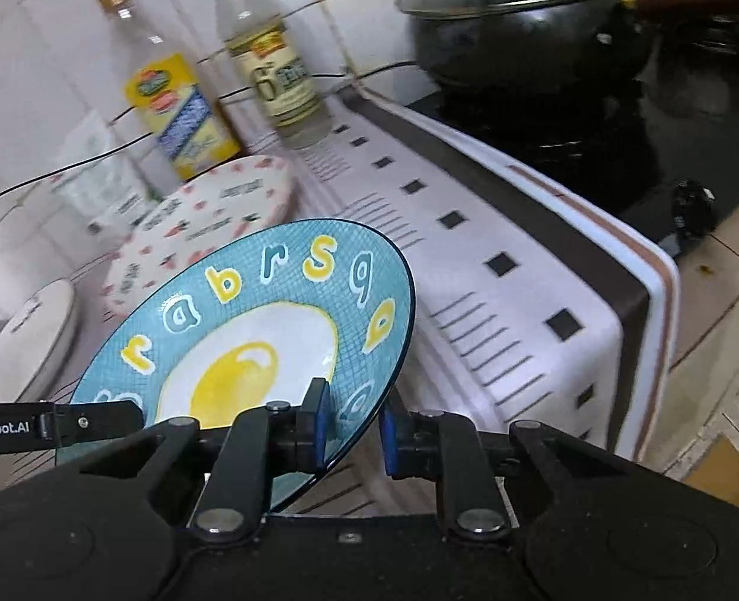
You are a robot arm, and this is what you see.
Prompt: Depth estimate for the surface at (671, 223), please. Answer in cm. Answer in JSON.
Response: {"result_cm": 28.2}

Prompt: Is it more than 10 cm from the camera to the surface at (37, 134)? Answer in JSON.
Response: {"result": true}

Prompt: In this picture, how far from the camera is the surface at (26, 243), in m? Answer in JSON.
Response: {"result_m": 0.427}

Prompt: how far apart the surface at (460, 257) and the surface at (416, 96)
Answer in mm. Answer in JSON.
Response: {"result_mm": 376}

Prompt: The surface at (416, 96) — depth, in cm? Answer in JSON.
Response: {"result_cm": 53.2}

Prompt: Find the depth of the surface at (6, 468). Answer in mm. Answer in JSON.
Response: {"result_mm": 266}

